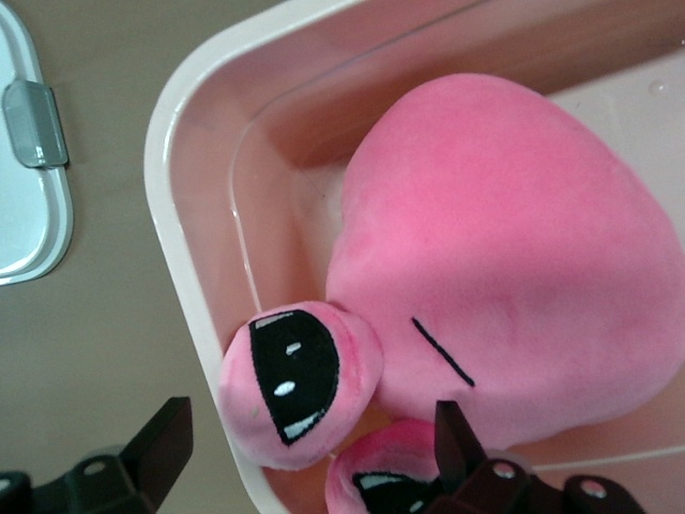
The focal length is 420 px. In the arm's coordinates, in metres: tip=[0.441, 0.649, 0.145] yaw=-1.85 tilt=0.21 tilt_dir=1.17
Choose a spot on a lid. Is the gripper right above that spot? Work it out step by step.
Lid: at (36, 214)
Spot straight below the gripper: (317, 409)
Offset right in the image ~ -0.269 m
Offset up in the image ~ 0.083 m
Image right, in the arm's axes = (cos(yaw), sin(yaw)) = (cos(-1.85), sin(-1.85)) = (-0.276, -0.961)
Image up, in the arm's axes = (-sin(yaw), cos(yaw)) = (0.961, -0.276)
Move = offset right * image right + offset up * image up = -0.269 * (-0.276, -0.961) + 0.083 * (0.961, -0.276) = (0.154, 0.236) m
Goal = tip + move = (0.441, 0.649) + (0.154, 0.236) = (0.595, 0.885) m
Length of the move = sqrt(0.154**2 + 0.236**2) = 0.282 m
Lined up (within 0.02 m)? 0.282 >= 0.02, so no
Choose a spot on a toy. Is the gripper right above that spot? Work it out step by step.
Toy: at (505, 281)
Spot straight below the gripper: (317, 409)
Offset right in the image ~ 0.071 m
Offset up in the image ~ 0.051 m
Image right, in the arm's axes = (cos(yaw), sin(yaw)) = (cos(-1.85), sin(-1.85)) = (-0.276, -0.961)
Image up, in the arm's axes = (-sin(yaw), cos(yaw)) = (0.961, -0.276)
Move = offset right * image right + offset up * image up = 0.071 * (-0.276, -0.961) + 0.051 * (0.961, -0.276) = (0.029, -0.082) m
Goal = tip + move = (0.441, 0.649) + (0.029, -0.082) = (0.470, 0.567) m
Length of the move = sqrt(0.029**2 + (-0.082)**2) = 0.087 m
Lined up (within 0.02 m)? 0.087 >= 0.02, so no
